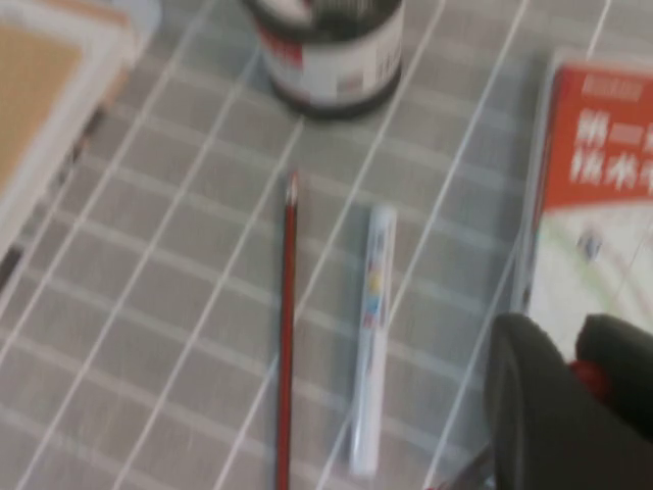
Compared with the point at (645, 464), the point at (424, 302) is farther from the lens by 26.4 cm.
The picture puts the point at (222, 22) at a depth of 40.8 cm.
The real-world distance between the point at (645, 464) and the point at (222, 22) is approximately 39.2 cm.
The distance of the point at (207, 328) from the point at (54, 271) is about 9.9 cm.
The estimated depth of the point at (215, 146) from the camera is 37.8 cm.
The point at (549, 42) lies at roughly 38.1 cm from the camera.
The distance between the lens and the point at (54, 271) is 36.1 cm.
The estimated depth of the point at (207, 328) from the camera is 34.2 cm.
